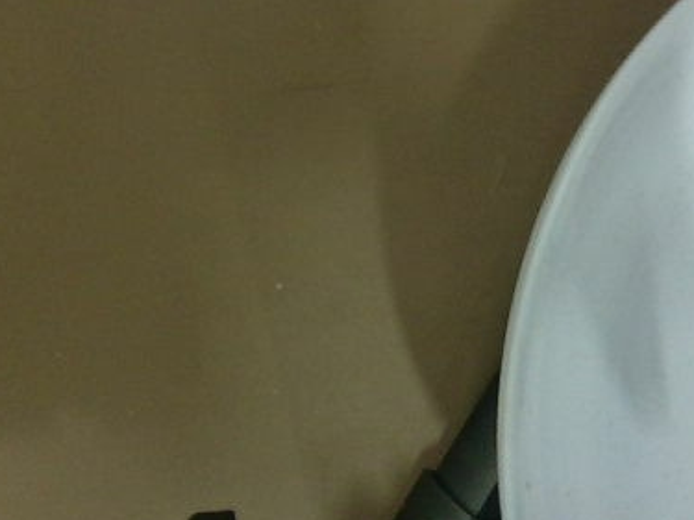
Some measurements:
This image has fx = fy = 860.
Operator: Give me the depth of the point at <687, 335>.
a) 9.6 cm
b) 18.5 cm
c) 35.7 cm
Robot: b
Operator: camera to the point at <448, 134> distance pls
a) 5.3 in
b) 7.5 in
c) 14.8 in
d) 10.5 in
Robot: b
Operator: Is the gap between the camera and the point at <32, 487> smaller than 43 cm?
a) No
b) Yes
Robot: b
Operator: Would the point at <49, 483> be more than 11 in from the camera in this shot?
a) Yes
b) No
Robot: b
